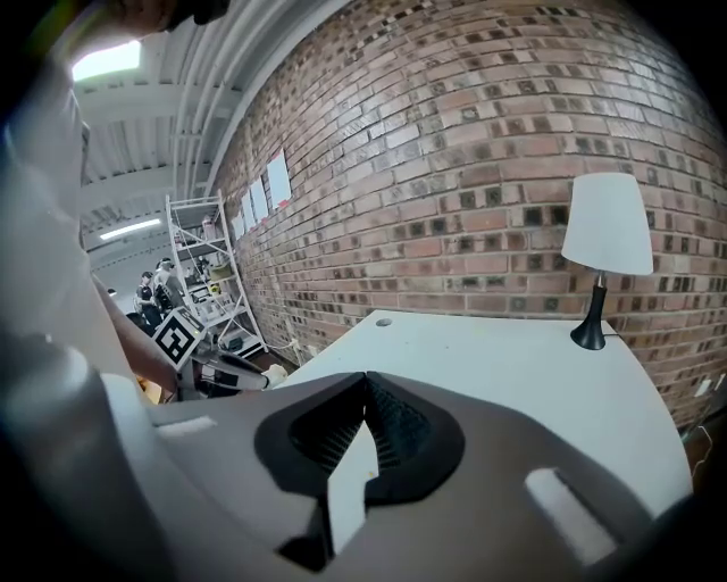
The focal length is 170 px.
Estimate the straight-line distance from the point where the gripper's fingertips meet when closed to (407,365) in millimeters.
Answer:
304

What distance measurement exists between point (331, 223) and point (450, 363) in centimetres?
67.4

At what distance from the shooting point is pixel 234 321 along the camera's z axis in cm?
206.3

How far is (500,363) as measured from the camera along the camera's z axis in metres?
0.292

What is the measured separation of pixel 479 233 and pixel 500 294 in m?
0.188

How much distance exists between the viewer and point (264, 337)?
6.301 feet

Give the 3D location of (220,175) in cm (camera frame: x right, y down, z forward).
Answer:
(-171.0, -135.4, 144.6)

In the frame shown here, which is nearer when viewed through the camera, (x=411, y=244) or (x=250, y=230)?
(x=411, y=244)

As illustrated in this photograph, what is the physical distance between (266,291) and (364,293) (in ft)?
3.544

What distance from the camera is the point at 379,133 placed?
0.459 meters

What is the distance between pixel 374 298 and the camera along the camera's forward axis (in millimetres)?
706

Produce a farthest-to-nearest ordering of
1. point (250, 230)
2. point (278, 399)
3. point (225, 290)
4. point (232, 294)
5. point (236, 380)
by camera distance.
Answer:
point (225, 290) > point (232, 294) > point (250, 230) > point (236, 380) > point (278, 399)

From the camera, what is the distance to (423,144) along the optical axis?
1.333 feet

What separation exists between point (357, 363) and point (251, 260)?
149.2cm

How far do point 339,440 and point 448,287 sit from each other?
526mm

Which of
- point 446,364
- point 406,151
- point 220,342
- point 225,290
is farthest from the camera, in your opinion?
point 225,290

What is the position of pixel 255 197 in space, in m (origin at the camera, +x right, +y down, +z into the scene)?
(-0.808, -0.679, 1.042)

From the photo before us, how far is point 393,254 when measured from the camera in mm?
591

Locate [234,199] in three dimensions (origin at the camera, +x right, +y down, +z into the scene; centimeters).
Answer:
(-125.9, -87.1, 130.5)

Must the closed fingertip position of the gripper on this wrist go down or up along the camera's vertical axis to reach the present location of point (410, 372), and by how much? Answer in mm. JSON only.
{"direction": "down", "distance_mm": 126}

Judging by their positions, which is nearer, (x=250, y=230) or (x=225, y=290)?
(x=250, y=230)

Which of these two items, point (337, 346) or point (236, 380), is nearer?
point (236, 380)

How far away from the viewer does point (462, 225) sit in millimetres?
432

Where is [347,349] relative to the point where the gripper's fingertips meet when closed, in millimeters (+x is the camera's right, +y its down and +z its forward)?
(-46, 119, 372)

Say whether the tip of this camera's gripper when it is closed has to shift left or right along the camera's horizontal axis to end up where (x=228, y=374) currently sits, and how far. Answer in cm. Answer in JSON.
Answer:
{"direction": "left", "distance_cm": 20.5}

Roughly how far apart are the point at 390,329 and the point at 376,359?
15.2 cm

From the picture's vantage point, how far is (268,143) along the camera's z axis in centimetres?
79.2
